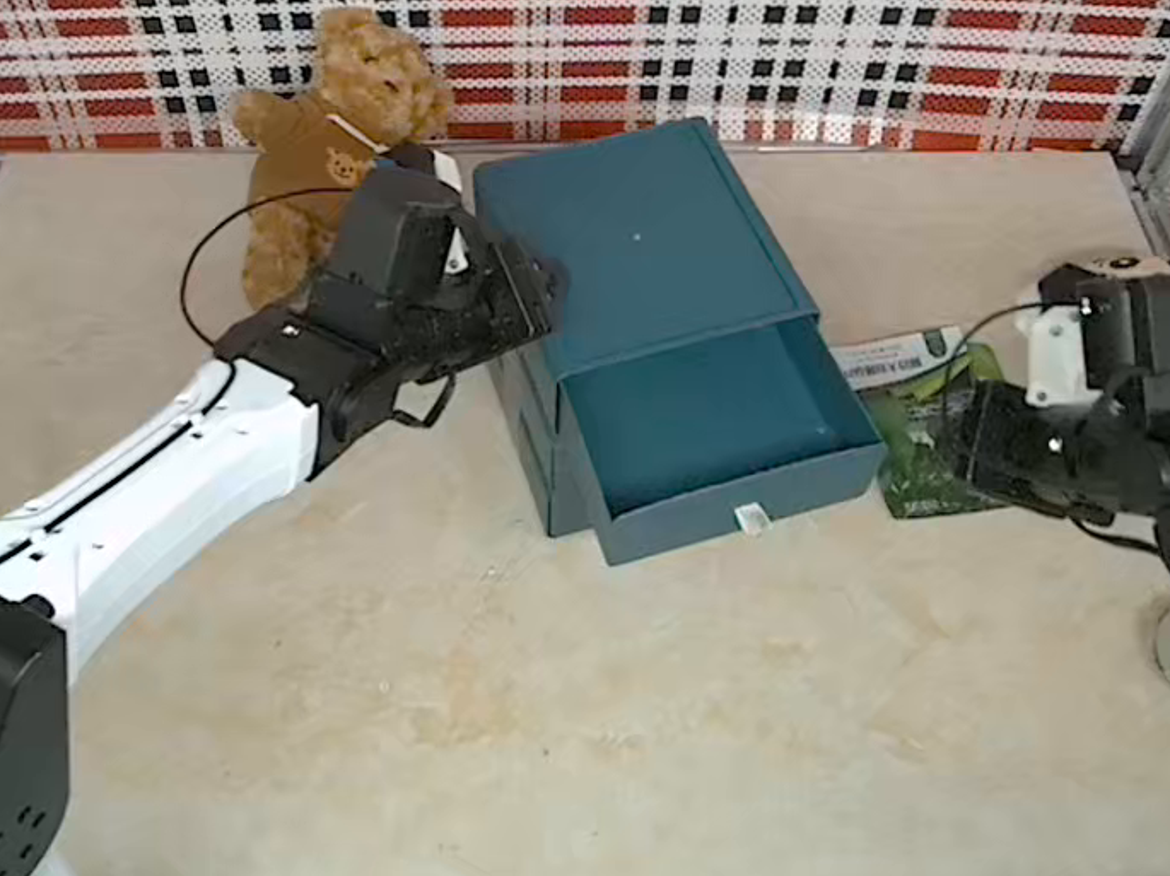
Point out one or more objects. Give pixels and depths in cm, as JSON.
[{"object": "teal drawer cabinet", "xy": [687, 371], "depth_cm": 81.1}, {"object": "brown teddy bear", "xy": [374, 87], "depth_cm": 111.7}]
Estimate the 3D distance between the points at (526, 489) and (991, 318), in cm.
42.6
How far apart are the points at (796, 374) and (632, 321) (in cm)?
13.7
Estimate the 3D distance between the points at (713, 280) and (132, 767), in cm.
52.4
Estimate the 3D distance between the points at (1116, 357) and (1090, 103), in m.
0.69
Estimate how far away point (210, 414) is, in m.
0.58
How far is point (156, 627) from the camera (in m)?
0.93
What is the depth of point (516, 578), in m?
0.96
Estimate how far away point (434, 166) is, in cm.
81.0
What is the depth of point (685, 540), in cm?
80.6
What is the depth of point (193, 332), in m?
0.64
